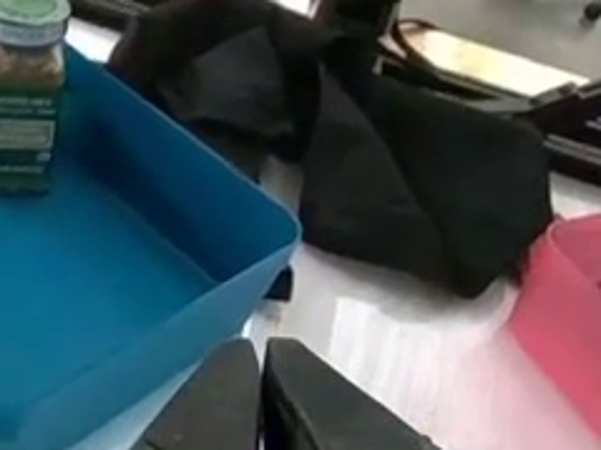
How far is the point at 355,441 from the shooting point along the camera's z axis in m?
0.075

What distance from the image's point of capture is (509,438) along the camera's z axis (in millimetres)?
424

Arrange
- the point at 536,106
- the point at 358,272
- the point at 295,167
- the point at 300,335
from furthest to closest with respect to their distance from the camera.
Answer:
the point at 536,106 > the point at 295,167 > the point at 358,272 > the point at 300,335

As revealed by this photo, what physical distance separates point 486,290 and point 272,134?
16.0cm

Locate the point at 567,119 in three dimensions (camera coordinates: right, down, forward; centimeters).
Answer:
(18.9, -7.6, 62.0)

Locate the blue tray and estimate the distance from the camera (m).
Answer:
(11, 285), 0.398 m

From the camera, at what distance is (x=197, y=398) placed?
82 millimetres

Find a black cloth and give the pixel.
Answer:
[373,157]

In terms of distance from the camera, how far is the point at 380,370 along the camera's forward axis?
17.01 inches

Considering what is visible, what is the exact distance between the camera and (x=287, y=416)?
3.27 inches

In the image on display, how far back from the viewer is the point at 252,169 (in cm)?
49.9

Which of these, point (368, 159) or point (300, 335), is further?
point (368, 159)

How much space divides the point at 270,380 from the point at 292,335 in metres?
0.345

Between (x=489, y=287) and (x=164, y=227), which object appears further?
(x=489, y=287)

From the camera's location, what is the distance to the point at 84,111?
0.460m

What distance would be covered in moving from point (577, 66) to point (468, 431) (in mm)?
2881

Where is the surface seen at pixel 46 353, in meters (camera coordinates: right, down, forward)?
(-0.121, 0.061, 0.374)

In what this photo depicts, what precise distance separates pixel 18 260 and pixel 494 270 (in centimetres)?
27.1

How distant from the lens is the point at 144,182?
0.452 meters
